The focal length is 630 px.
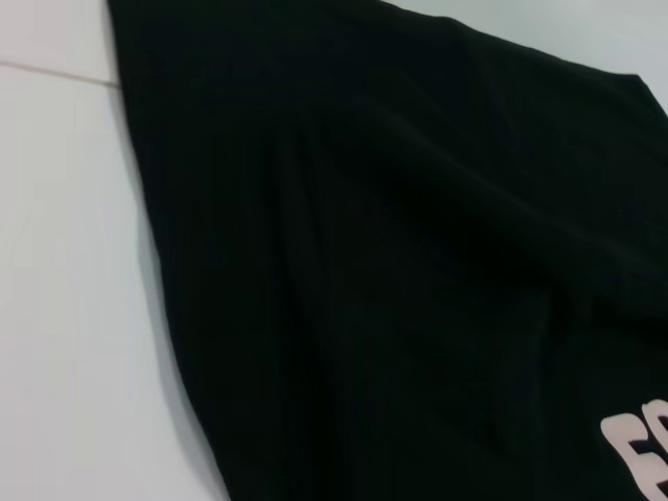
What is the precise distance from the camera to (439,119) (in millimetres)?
410

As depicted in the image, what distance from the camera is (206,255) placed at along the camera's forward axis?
0.244 meters

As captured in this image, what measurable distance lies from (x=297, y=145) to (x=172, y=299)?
0.375 feet

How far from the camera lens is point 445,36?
0.482 m

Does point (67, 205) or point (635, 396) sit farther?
point (635, 396)

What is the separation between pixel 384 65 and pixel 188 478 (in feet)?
1.024

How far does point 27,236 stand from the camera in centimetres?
22.2

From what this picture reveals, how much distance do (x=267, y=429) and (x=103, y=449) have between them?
50 millimetres

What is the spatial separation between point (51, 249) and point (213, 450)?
0.295ft

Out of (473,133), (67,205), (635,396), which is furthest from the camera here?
(473,133)

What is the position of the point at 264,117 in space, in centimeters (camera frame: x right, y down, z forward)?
(-3.1, -6.7, 31.4)

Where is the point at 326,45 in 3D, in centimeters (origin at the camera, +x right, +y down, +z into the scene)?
(-0.1, -13.1, 40.0)

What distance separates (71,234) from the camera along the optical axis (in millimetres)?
231

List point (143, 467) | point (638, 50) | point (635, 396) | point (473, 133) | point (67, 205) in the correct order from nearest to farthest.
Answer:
point (143, 467)
point (67, 205)
point (635, 396)
point (473, 133)
point (638, 50)

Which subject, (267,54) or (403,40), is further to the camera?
(403,40)

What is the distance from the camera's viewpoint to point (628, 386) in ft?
1.002

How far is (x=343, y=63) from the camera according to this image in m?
0.396

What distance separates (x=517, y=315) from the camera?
0.299 metres

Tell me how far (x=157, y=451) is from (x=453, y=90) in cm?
33.2

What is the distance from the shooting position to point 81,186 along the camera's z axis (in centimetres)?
24.7

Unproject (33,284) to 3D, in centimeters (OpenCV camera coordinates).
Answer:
(-9.6, 1.0, 21.1)

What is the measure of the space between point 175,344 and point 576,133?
1.228ft

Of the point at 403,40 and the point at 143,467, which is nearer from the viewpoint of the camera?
the point at 143,467
